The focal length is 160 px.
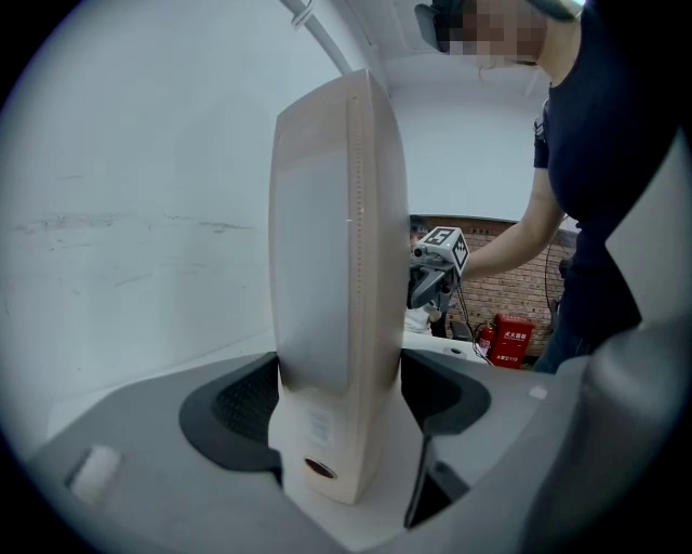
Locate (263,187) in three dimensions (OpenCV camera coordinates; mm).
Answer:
(-217, -235, 391)

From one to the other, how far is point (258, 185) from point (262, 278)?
9.98 inches

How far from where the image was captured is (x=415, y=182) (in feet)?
4.656

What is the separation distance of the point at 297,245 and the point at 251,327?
0.435 meters

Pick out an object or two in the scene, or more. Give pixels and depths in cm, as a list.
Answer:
- slab (324, 271): 5.8 cm

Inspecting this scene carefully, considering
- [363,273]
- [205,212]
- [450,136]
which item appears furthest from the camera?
[450,136]

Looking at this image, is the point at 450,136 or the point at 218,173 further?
the point at 450,136

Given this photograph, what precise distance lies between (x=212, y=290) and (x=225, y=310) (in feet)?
0.188

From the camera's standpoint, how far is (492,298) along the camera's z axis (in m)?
1.329

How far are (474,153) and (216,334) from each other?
2271 millimetres

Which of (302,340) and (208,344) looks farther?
(208,344)

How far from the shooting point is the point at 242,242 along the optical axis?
0.362 meters

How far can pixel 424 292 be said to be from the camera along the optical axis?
9.19 inches

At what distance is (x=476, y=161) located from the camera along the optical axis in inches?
45.64

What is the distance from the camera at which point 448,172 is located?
128.9cm

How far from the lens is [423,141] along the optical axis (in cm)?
133.9

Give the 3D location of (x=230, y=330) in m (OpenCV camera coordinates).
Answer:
(-0.274, 0.139, 0.342)

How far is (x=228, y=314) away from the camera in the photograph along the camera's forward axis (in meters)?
0.339
